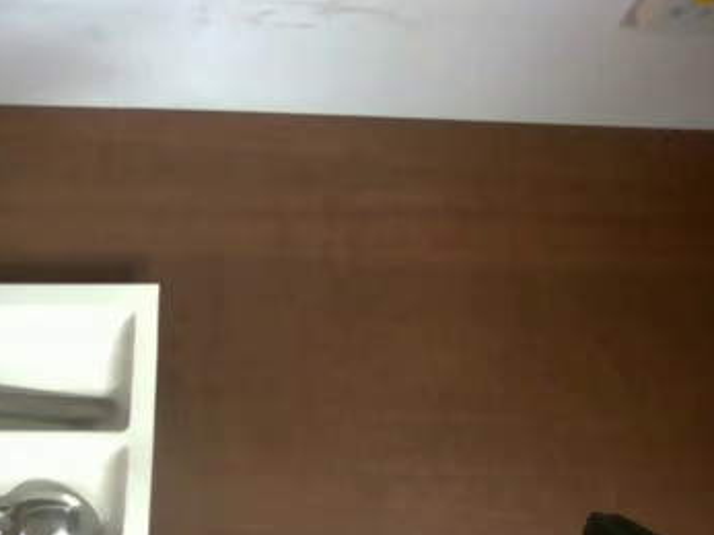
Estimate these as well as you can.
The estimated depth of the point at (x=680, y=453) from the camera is 0.574 m.
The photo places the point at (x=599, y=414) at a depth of 0.576 m.
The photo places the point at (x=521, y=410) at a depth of 0.566 m.
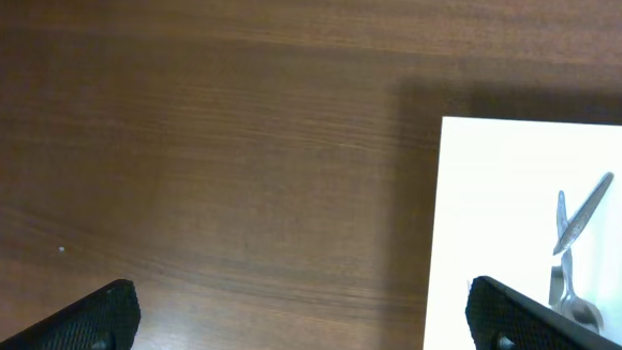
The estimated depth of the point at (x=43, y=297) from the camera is 0.403 m.
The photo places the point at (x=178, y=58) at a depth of 0.378 m.
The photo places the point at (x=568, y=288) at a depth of 0.331 m.
